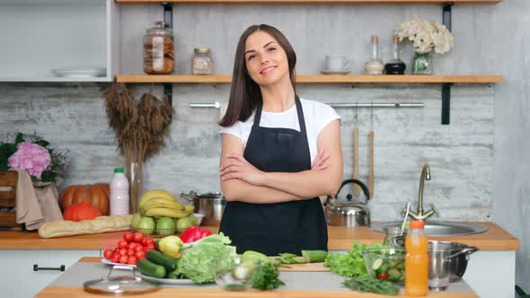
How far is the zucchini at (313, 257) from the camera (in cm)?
243.8
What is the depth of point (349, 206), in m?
3.898
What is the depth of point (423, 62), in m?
4.043
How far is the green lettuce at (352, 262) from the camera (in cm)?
221.9
